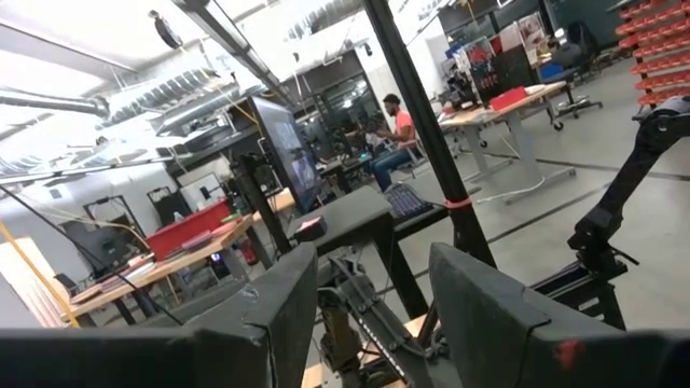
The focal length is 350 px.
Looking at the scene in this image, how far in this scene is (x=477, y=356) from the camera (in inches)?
3.07

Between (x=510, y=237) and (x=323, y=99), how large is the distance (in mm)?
3460

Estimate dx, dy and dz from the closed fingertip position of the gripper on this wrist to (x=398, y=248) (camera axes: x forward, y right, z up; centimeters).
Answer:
(120.0, 17.9, -17.1)

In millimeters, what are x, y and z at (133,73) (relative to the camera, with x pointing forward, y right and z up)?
(4289, -2664, 1538)

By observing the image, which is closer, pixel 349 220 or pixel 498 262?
pixel 349 220

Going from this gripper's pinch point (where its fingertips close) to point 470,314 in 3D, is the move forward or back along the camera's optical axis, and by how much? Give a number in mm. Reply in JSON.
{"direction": "back", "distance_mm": 30}

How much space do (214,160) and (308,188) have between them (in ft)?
14.62

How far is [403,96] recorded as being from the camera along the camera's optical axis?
0.66m

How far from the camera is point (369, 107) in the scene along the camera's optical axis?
5.26m

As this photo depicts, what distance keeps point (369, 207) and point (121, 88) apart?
429.4 cm

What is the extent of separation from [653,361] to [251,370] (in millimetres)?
50

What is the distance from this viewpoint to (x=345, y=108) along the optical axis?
5.22 m

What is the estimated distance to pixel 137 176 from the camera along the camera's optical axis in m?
5.03

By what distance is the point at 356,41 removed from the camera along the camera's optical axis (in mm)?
5142

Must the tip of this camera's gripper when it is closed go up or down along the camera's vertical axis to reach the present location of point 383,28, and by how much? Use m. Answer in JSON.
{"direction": "up", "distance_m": 0.325}

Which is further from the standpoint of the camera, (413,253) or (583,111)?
(583,111)

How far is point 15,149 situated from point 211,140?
7.452 ft

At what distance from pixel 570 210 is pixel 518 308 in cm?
312.6

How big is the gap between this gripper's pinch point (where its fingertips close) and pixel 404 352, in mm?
394

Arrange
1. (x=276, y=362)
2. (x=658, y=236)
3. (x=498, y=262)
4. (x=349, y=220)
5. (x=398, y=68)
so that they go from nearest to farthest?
(x=276, y=362) → (x=398, y=68) → (x=349, y=220) → (x=658, y=236) → (x=498, y=262)

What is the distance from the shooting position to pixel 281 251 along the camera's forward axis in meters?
1.32

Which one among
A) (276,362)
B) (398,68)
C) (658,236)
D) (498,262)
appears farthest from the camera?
(498,262)

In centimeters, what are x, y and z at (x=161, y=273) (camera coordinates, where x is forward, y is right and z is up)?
(222.8, -119.9, -48.5)

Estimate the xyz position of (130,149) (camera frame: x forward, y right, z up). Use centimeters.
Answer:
(496.8, -311.2, 69.5)

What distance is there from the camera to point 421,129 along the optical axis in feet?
2.17

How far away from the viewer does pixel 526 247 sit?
2491 millimetres

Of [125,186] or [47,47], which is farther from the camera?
[125,186]
